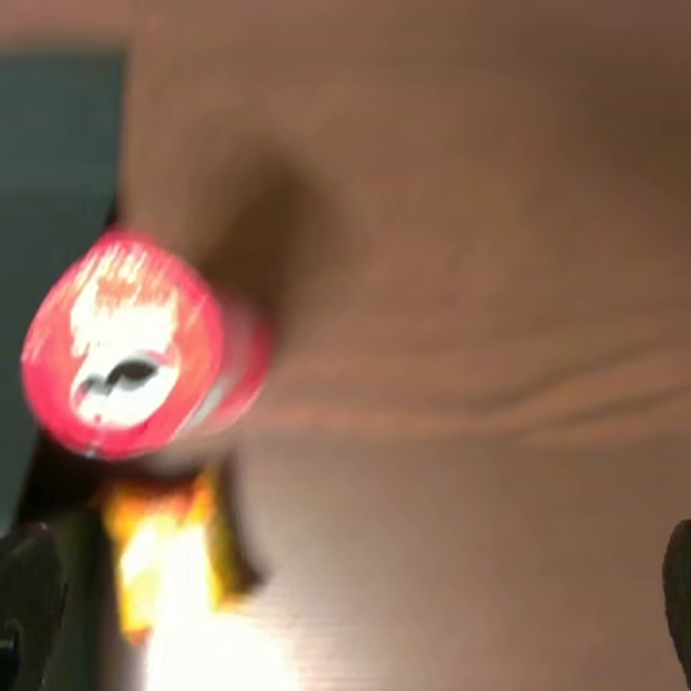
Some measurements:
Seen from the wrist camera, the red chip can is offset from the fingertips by 76 millimetres left.
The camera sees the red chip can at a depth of 228 millimetres.
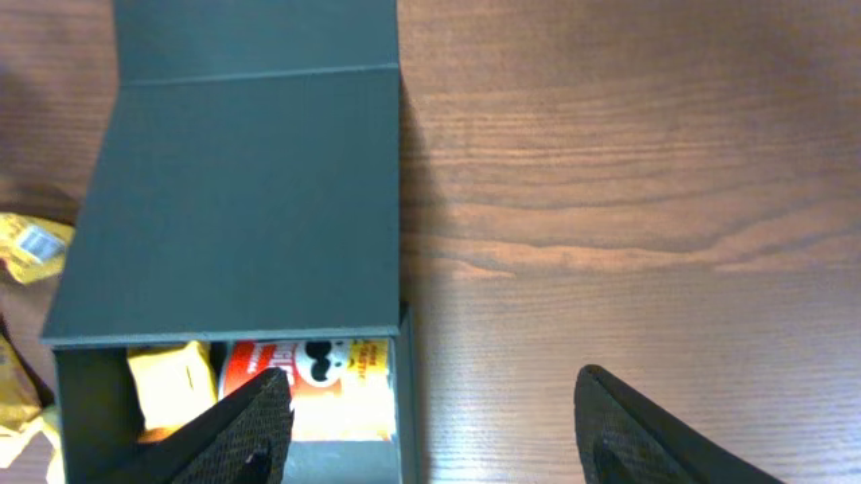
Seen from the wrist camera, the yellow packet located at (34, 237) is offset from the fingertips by 262 millimetres left.
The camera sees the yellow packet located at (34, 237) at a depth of 287 millimetres.
